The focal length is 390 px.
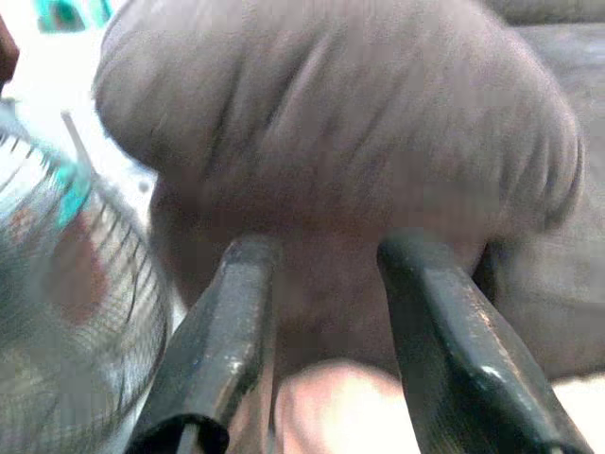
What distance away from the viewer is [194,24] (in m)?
0.15

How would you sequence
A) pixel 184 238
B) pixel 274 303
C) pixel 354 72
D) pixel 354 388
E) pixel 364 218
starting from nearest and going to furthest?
pixel 274 303 → pixel 354 72 → pixel 364 218 → pixel 184 238 → pixel 354 388

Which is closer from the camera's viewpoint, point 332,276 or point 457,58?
point 457,58

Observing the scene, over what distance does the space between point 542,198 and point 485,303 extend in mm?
160

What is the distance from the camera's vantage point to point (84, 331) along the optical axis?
0.988 feet

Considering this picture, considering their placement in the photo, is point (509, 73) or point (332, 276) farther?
point (332, 276)

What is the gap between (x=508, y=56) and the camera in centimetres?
16.8

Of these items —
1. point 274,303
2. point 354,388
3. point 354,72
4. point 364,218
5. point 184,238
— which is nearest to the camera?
point 274,303

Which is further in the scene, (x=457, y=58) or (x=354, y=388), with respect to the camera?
(x=354, y=388)

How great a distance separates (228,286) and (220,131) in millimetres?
102

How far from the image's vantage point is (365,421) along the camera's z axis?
28.2 cm

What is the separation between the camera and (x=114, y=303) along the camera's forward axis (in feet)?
0.99

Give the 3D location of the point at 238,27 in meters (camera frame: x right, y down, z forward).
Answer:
(-0.025, -0.073, 0.144)

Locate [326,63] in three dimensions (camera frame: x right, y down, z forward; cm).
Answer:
(0.8, -6.1, 14.7)

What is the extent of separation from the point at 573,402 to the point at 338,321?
18.9 centimetres

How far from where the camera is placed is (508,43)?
171 mm

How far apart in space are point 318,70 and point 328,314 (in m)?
0.19

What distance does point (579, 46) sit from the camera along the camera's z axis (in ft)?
1.47

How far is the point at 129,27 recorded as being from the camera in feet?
0.51

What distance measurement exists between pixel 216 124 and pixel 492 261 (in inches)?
8.65

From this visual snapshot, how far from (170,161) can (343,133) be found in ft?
0.25

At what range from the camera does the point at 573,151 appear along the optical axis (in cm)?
18.8

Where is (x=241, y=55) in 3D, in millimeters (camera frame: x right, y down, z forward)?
(-24, -63, 145)
